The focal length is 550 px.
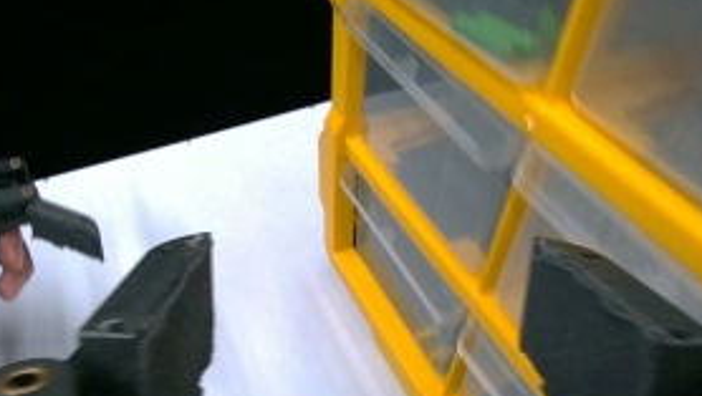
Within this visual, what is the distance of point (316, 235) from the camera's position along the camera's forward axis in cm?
42.2

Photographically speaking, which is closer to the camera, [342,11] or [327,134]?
[342,11]

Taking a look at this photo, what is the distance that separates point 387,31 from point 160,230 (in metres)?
0.256

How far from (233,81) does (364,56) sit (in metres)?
0.903

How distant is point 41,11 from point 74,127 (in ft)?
0.817

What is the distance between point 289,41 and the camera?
1.110 metres

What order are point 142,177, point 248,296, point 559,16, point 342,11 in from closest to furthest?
point 559,16 → point 342,11 → point 248,296 → point 142,177

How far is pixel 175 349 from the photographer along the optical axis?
7.8 cm

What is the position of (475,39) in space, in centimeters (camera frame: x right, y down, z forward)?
(4.3, -5.4, 19.5)

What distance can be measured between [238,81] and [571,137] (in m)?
1.044

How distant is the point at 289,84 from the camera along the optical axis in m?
1.198

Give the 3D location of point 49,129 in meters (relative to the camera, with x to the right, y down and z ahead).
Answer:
(-0.589, -0.134, 1.041)

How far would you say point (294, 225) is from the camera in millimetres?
430

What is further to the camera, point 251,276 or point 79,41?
point 79,41

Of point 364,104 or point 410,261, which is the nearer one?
point 410,261

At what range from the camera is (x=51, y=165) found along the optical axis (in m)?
1.102

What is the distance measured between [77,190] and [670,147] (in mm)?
425

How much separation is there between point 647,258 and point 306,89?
1.118 metres

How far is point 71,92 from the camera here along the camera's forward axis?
1.002 m

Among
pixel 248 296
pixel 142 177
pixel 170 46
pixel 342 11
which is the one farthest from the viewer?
pixel 170 46

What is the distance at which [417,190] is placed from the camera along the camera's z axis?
10.52 inches

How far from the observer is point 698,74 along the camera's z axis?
135 millimetres

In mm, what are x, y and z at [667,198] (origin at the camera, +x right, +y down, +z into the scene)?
(79, 0, 143)
